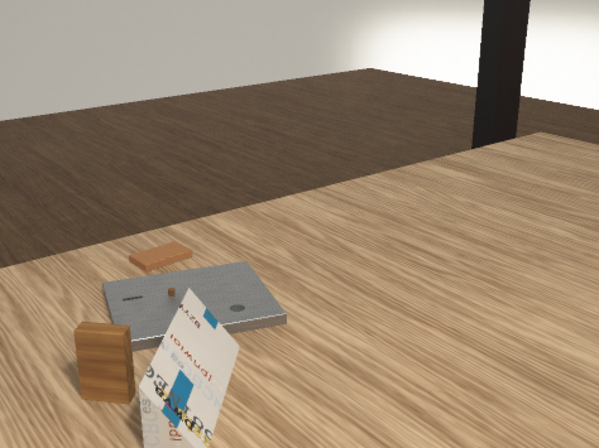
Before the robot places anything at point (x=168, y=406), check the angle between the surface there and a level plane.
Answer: 52°
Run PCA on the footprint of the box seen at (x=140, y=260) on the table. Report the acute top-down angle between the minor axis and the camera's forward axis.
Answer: 42°
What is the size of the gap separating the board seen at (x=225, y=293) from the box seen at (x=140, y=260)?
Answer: 0.03 m
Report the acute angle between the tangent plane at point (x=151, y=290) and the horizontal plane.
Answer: 0°
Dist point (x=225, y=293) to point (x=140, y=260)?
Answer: 0.14 m
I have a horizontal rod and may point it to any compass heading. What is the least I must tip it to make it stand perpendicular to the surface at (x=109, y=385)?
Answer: 0°
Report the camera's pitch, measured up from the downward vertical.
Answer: 69°
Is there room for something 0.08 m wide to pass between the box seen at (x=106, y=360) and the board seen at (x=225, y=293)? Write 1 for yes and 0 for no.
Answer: 0
